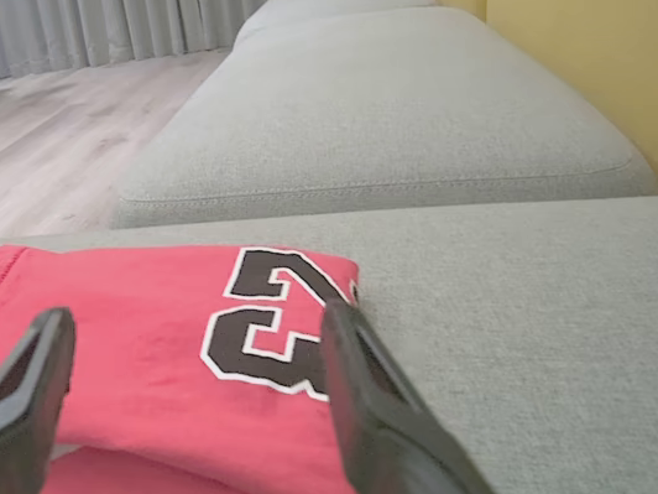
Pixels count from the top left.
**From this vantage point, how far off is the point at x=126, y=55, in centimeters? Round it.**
362 centimeters

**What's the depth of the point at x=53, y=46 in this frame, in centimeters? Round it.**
359 centimeters

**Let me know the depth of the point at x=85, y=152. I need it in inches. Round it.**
77 inches

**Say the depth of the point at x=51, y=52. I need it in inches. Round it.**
142 inches

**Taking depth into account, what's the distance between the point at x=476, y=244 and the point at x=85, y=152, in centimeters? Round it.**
184 centimeters

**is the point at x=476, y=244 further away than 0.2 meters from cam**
Yes

